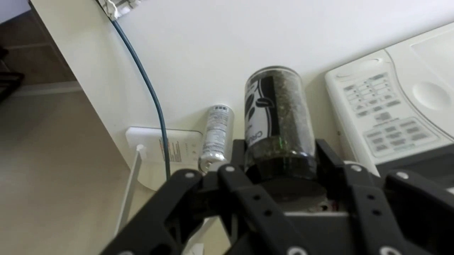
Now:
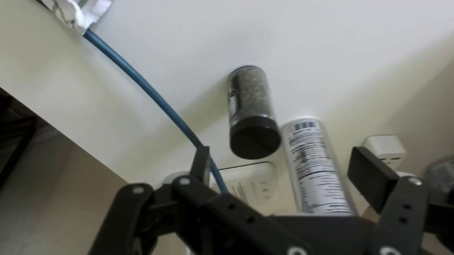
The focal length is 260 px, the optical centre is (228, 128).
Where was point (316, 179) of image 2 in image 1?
[214, 132]
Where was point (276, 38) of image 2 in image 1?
[210, 52]
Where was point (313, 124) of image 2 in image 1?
[225, 108]
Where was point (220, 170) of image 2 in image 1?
[166, 130]
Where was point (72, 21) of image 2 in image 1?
[111, 13]
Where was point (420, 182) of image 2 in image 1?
on the gripper
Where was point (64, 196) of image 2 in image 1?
[32, 143]
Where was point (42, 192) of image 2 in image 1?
[12, 137]
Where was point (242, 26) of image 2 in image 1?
[194, 40]
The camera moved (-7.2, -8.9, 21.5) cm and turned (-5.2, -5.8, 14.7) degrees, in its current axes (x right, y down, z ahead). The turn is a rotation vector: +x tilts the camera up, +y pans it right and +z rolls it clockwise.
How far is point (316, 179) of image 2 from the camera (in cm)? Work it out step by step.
Match in image 1: (214, 132)
Lens distortion: small
Without the rotation = (214, 132) rotated by (5.2, 5.8, -14.7) degrees = (239, 109)
Shift in x = 239 - 316 = -77 px
Pixels from centre = 239 - 228 = 11 px
Depth = (focal length * move right - pixels from centre * move ahead) / shift = (260 * (-7.2) - 11 * 21.5) / (-77) = (-1872 - 236.5) / (-77) = -2108.5 / (-77) = 27.4 cm
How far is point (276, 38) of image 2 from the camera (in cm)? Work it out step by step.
Match in image 1: (210, 52)
Lens distortion: small
Without the rotation = (210, 52) rotated by (5.2, 5.8, -14.7) degrees = (214, 30)
Shift in x = 214 - 276 = -62 px
Pixels from centre = 214 - 228 = -14 px
Depth = (focal length * move right - pixels from centre * move ahead) / shift = (260 * (-7.2) - (-14) * 21.5) / (-62) = (-1872 - (-301)) / (-62) = -1571 / (-62) = 25.3 cm
